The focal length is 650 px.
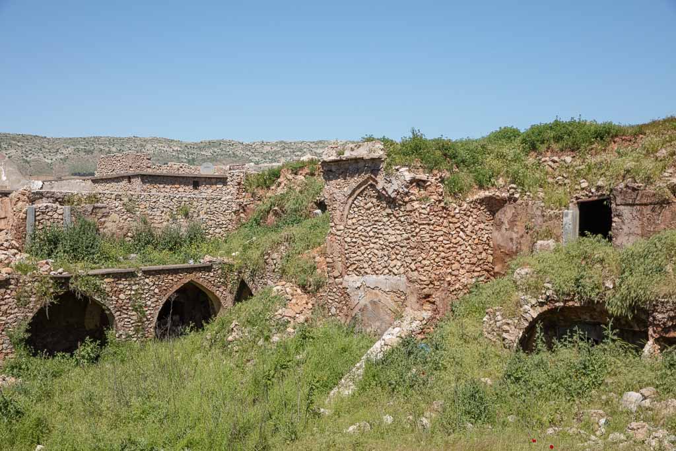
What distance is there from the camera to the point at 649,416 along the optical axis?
29.9ft

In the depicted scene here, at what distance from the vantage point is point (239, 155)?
232 feet

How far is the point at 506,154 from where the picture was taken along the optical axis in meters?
15.0

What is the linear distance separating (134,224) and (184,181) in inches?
230

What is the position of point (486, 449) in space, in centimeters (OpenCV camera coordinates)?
(200, 301, 867)

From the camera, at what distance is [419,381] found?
1138 cm

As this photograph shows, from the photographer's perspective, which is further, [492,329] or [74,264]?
[74,264]

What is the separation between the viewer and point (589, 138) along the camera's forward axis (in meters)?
14.6

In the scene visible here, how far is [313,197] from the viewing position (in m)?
21.6

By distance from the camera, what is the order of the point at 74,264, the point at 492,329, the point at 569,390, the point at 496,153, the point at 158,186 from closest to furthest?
the point at 569,390 < the point at 492,329 < the point at 496,153 < the point at 74,264 < the point at 158,186

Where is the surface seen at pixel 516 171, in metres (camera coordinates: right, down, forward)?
(4.03, -1.22, 14.57)

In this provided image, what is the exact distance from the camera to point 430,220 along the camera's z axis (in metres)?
13.6

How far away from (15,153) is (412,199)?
63.4m

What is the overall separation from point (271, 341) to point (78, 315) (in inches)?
335

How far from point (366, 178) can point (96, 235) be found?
403 inches

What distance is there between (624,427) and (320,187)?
14.3m

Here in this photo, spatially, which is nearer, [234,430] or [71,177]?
[234,430]

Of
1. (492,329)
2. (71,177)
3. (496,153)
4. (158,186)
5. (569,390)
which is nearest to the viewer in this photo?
(569,390)

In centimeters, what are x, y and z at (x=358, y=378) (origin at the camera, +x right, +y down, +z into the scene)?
(37, 282, 1192)

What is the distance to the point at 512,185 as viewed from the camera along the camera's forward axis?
1450 cm

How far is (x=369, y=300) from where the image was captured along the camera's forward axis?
14555 mm

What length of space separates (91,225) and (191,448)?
1222 cm

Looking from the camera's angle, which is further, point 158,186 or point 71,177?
point 71,177
